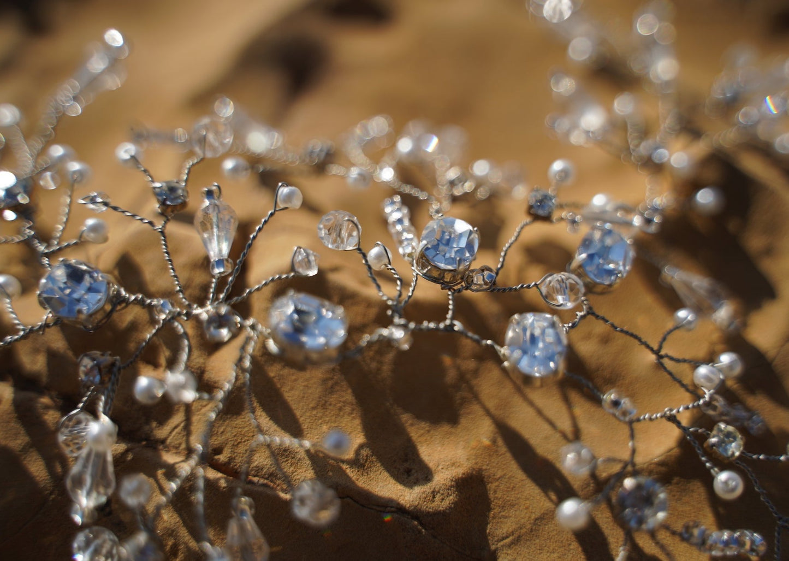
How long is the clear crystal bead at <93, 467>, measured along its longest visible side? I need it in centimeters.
I'd put the clear crystal bead at <93, 467> at 1.2 centimeters.

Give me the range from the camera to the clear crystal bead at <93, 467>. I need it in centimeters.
Close to 8.9 centimeters.

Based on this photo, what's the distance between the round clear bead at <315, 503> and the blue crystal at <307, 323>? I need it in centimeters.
roughly 2.1 centimeters

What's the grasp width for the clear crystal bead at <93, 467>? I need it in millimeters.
Best guess: 5 millimeters.

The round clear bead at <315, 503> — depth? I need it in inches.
It's roughly 3.4 inches from the lens.

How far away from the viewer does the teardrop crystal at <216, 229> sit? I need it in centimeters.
I'd estimate 10.4 centimeters.

